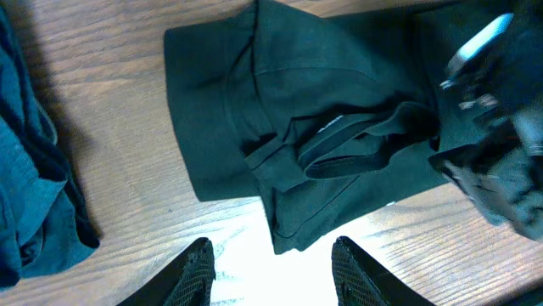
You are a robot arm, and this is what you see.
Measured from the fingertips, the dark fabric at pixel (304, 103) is 20.7 centimeters away.
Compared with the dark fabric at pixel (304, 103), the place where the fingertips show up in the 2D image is lower.
